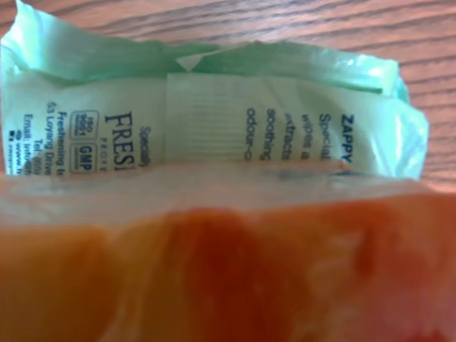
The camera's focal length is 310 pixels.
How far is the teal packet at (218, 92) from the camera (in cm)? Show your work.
Real span: about 20.6 cm
Edge pixels: (0, 87), (407, 97)
Span in pixels = sqrt((407 - 0)^2 + (97 - 87)^2) = 407 px
Distance from the camera = focal length * real span / span in pixels = 310 * 20.6 / 407 = 15.7 cm
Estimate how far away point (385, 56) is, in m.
0.155
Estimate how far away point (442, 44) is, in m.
0.153
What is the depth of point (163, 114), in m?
0.157
